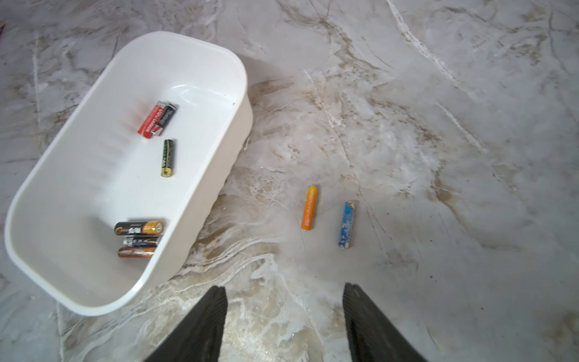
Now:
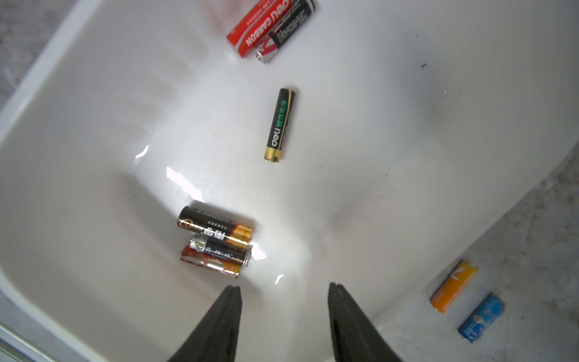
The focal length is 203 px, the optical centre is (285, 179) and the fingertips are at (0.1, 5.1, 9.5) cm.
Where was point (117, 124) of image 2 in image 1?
[84, 185]
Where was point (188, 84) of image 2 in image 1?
[123, 158]
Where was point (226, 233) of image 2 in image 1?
[141, 227]
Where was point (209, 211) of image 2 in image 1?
[135, 220]
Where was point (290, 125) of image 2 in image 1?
[174, 156]
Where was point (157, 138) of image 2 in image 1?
[109, 190]
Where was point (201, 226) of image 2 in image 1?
[127, 228]
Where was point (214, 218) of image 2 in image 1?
[136, 221]
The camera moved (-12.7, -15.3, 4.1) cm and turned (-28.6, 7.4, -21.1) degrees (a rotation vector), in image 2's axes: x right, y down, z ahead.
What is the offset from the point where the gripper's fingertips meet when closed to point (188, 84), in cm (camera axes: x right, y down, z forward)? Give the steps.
In image 1: (123, 158)
Lens distortion: small
With the camera's turn undone = (123, 158) rotated by (28.6, -7.4, 21.1) degrees = (59, -75)
Shift in y = -75 - 84 = -159 px
Pixels from centre = -75 - 179 = -254 px
Depth = (focal length * move down - pixels from centre * move ahead) / shift = (203 * (-15.3) - (-254) * 4.1) / (-159) = (-3105.9 - (-1041.4)) / (-159) = -2064.5 / (-159) = 13.0 cm
Right of the camera ≈ -6.2 cm
Down from the camera ≈ -5.7 cm
From the fingertips = (right, down, depth) - fingertips = (-6.2, -5.7, 13.0) - (0.1, 5.1, 9.5) = (-6.3, -10.8, 3.5) cm
Would the fingertips close on that exact spot? no
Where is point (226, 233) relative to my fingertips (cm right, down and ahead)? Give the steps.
In image 1: (141, 227)
Lens distortion: small
With the camera's turn undone = (141, 227) rotated by (28.6, -7.4, 21.1) degrees = (94, 52)
Shift in y = 52 - 233 = -181 px
Pixels from centre = 52 - 179 = -127 px
Depth = (focal length * move down - pixels from centre * move ahead) / shift = (203 * (-15.3) - (-127) * 4.1) / (-181) = (-3105.9 - (-520.7)) / (-181) = -2585.2 / (-181) = 14.3 cm
Right of the camera ≈ -4.1 cm
Down from the camera ≈ 3.5 cm
From the fingertips = (right, down, depth) - fingertips = (-4.1, 3.5, 14.3) - (0.1, 5.1, 9.5) = (-4.2, -1.6, 4.8) cm
Would the fingertips close on that exact spot? no
